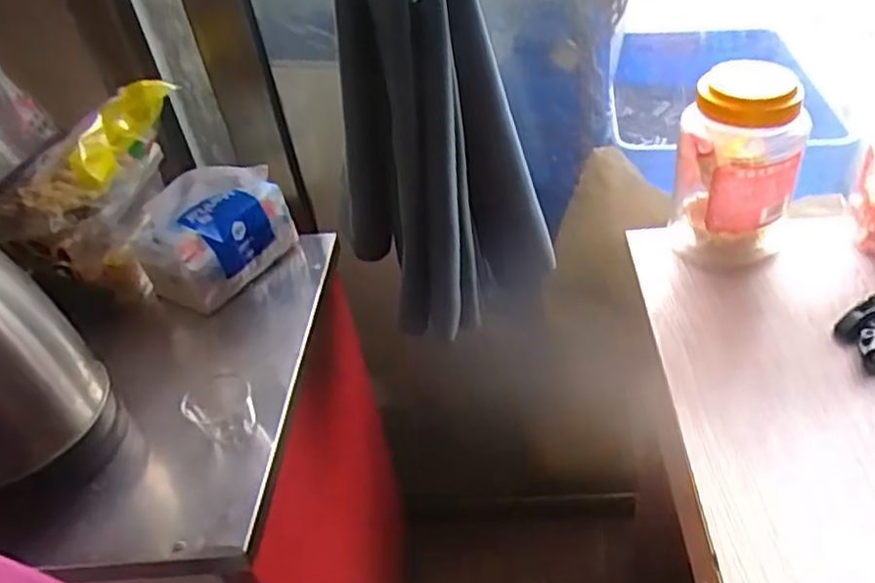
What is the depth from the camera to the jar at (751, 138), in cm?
63.1
